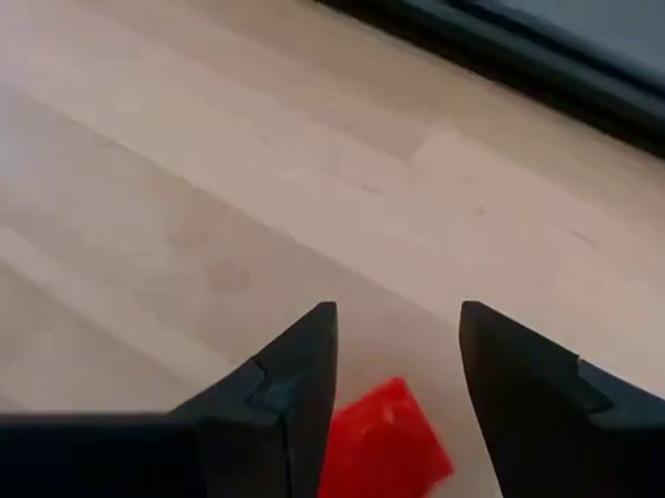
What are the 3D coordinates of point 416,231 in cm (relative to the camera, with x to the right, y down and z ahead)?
(3.2, -0.6, 16.7)

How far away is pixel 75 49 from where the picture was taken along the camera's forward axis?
0.195 metres

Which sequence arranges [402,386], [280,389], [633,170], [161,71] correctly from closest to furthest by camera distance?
[280,389]
[402,386]
[633,170]
[161,71]

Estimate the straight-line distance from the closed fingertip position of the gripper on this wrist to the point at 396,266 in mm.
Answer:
57

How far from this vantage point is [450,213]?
0.552 ft

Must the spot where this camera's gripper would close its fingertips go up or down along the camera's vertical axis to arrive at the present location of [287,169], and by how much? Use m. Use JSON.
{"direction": "up", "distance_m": 0.049}

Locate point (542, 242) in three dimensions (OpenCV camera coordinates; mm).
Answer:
(79, -2, 164)

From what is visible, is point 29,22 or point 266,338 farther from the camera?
point 29,22

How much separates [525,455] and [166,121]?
17.1cm

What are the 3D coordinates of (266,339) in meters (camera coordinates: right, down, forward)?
(-0.023, 0.032, 0.158)

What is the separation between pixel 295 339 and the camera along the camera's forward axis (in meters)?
0.082

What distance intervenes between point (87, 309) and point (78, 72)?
100 millimetres

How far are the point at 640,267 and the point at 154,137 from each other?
0.193 meters

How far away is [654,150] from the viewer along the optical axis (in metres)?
0.170

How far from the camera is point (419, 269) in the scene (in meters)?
0.163

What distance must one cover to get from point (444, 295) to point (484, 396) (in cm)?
6.7

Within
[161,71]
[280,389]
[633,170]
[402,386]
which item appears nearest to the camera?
[280,389]

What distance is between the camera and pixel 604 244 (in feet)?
0.533

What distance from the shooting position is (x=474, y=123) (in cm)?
17.8

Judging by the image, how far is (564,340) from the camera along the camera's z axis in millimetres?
153

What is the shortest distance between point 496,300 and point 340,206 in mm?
67

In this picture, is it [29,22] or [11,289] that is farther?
[29,22]

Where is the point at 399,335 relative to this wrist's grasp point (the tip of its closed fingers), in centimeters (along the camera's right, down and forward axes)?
(0.6, 1.2, 4.8)

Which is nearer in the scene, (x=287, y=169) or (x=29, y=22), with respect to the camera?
(x=287, y=169)

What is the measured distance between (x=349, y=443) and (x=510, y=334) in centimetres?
7.5

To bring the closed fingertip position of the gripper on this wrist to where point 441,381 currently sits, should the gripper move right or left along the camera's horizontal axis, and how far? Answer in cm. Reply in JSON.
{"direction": "right", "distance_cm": 2.0}

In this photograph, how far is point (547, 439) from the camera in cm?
6.7
